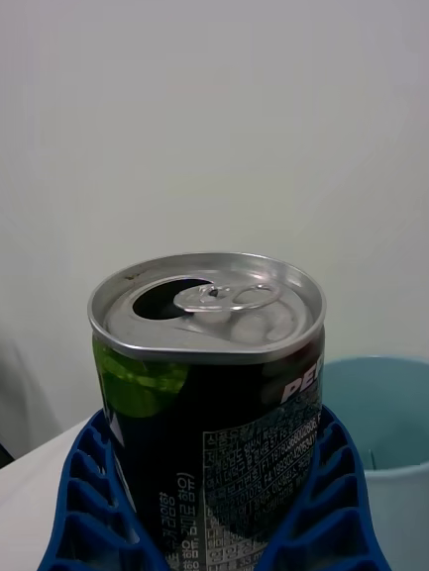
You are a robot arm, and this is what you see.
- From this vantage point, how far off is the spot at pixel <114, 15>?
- 51.3 centimetres
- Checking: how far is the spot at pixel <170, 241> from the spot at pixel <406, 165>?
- 34.0 centimetres
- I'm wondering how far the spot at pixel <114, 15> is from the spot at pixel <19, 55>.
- 33.1 centimetres
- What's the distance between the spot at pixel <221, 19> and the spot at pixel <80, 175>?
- 39.7 centimetres
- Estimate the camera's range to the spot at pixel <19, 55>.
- 72.7 centimetres
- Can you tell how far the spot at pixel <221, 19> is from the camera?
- 40.4 centimetres
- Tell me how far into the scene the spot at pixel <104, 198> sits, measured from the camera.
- 66.9 centimetres
